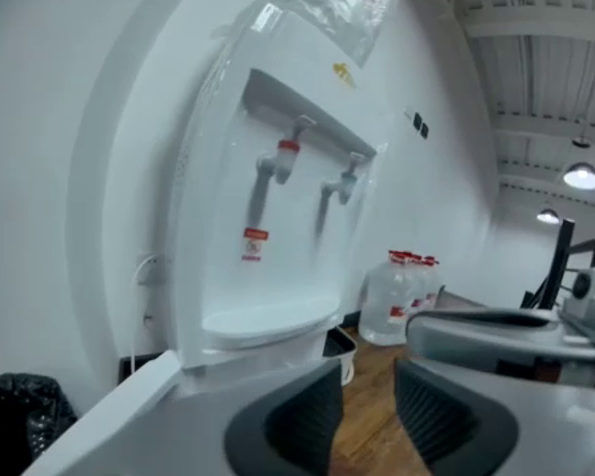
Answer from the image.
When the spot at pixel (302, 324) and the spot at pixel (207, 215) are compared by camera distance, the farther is the spot at pixel (302, 324).
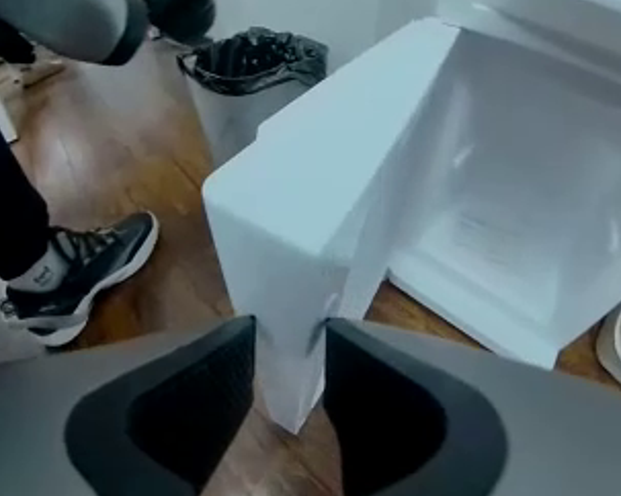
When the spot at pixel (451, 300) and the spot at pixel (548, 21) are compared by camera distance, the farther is the spot at pixel (451, 300).
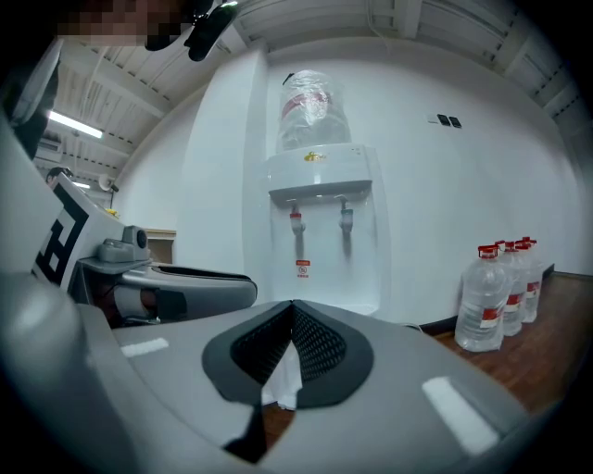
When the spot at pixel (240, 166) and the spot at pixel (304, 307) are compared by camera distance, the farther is the spot at pixel (240, 166).
